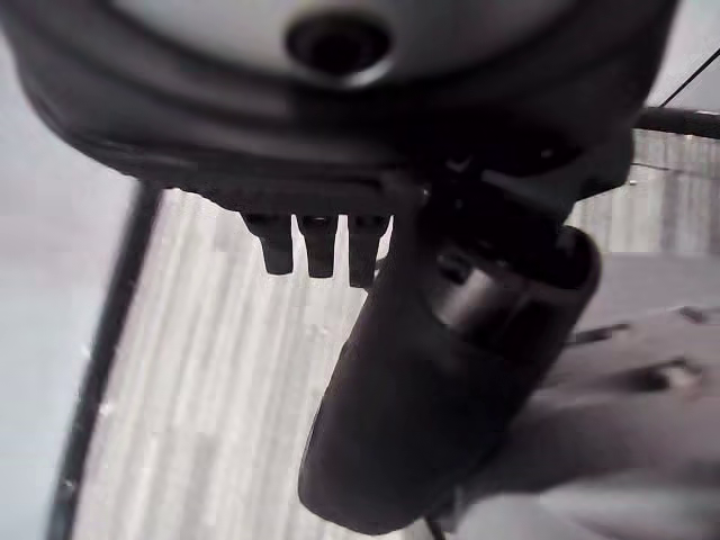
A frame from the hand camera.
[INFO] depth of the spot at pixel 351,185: 6.3 cm.
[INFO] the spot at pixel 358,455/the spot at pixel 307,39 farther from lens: The spot at pixel 358,455.
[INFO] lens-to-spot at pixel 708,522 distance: 6.7 cm.
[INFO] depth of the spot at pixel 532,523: 8.7 cm.
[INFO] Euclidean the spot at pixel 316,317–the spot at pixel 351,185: 59.0 cm.
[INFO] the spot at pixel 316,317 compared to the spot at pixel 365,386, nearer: The spot at pixel 365,386.
